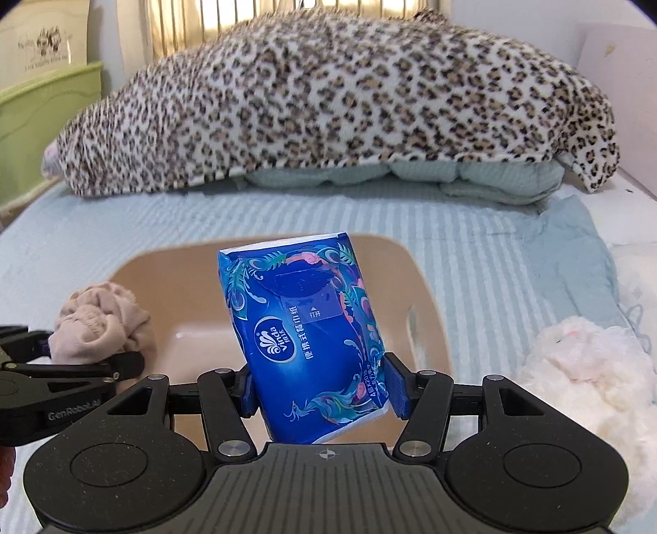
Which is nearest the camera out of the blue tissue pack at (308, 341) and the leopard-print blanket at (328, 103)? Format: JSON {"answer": "blue tissue pack"}
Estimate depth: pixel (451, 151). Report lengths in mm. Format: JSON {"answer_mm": 473}
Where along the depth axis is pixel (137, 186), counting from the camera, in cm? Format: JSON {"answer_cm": 62.5}
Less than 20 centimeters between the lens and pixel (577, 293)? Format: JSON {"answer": false}
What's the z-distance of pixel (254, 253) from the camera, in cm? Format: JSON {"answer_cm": 12.3}
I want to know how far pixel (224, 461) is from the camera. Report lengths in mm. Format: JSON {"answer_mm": 53}
